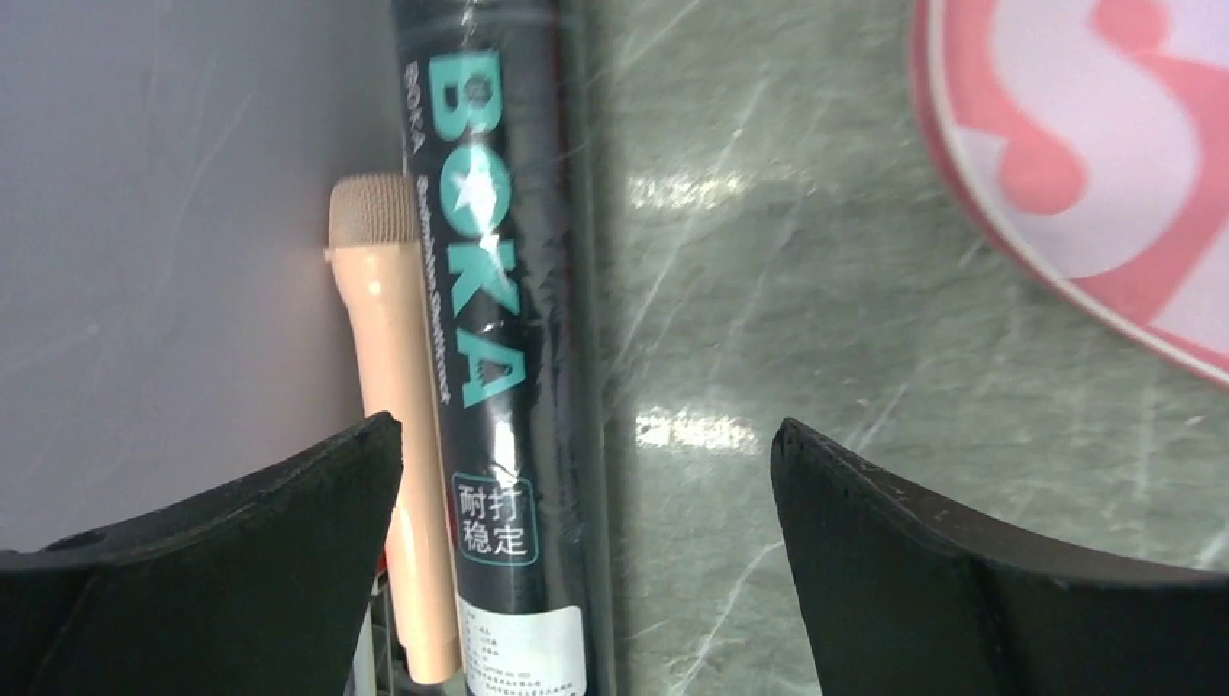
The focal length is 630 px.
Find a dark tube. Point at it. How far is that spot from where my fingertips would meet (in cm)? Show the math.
Where the fingertips would meet: pixel (587, 425), depth: about 14.9 cm
Dark tube: pixel (489, 58), depth: about 19.7 cm
Forward = object depth - fingertip depth = 19.7 - 14.9 = 4.8 cm
Right of the fingertips: about -3.3 cm
Down from the fingertips: about -11.0 cm
Distance = sqrt(forward^2 + right^2 + down^2) = sqrt(4.8^2 + (-3.3)^2 + (-11.0)^2) = 12.4 cm
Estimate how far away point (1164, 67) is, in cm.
18.4
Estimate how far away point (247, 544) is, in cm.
8.5
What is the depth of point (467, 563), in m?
0.242
